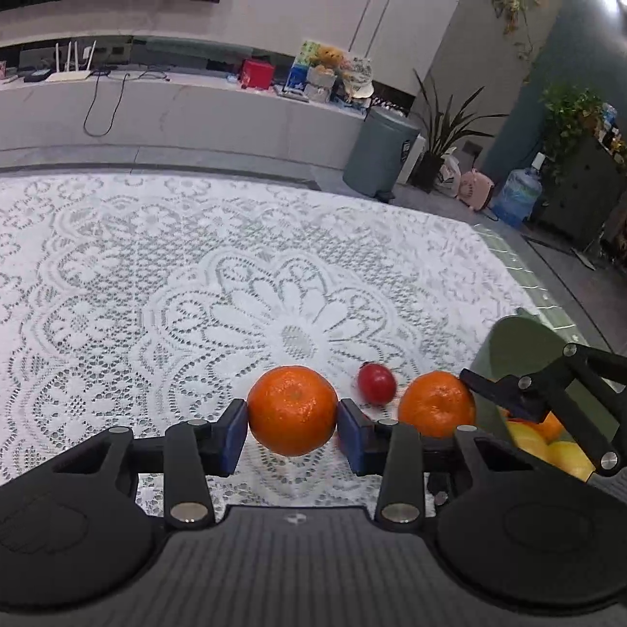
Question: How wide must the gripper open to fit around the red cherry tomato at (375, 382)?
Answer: 3.1 centimeters.

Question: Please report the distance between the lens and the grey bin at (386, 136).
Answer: 140.9 centimeters.

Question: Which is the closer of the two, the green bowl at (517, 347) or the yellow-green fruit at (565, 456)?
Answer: The yellow-green fruit.

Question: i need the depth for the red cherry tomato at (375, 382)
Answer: 26.8 centimeters.

